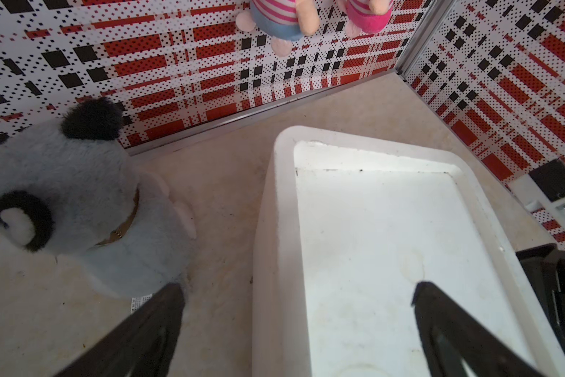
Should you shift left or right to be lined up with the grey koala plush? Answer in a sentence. In the photo, the grey koala plush is found to the left of the gripper.
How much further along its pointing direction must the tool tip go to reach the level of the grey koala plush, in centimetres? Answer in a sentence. Measured along the approach axis, the fingertips are short of the grey koala plush by 9.9 centimetres.
